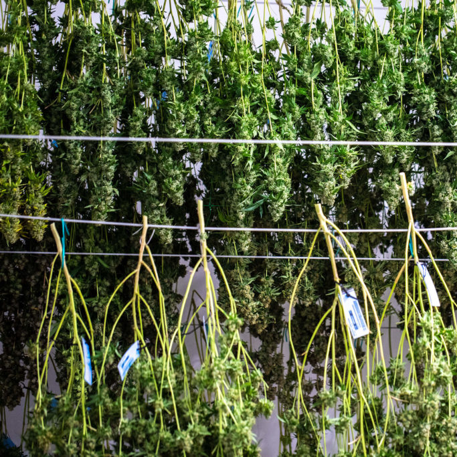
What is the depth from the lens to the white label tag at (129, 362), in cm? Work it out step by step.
Opposite edges: (139, 341), (119, 372)
Physical span across the line of sight ≈ 5.6 cm
Span in the image = sqrt((139 - 119)^2 + (372 - 341)^2) = 37 px
Focal length ≈ 1870 px
Distance = focal length * physical span / span in the image = 1870 * 5.6 / 37 = 283.0 cm
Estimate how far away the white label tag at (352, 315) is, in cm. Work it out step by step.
Opposite edges: (341, 286), (360, 337)
Physical span across the line of sight ≈ 8.3 cm
Span in the image = sqrt((360 - 341)^2 + (337 - 286)^2) = 54 px
Distance = focal length * physical span / span in the image = 1870 * 8.3 / 54 = 287.4 cm
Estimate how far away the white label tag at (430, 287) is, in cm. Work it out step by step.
Opposite edges: (421, 262), (436, 306)
Physical span across the line of sight ≈ 7.2 cm
Span in the image = sqrt((436 - 421)^2 + (306 - 262)^2) = 46 px
Distance = focal length * physical span / span in the image = 1870 * 7.2 / 46 = 292.7 cm
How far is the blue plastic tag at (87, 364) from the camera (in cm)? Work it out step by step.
Opposite edges: (85, 340), (88, 384)
Physical span across the line of sight ≈ 6.7 cm
Span in the image = sqrt((88 - 85)^2 + (384 - 340)^2) = 44 px
Distance = focal length * physical span / span in the image = 1870 * 6.7 / 44 = 284.8 cm
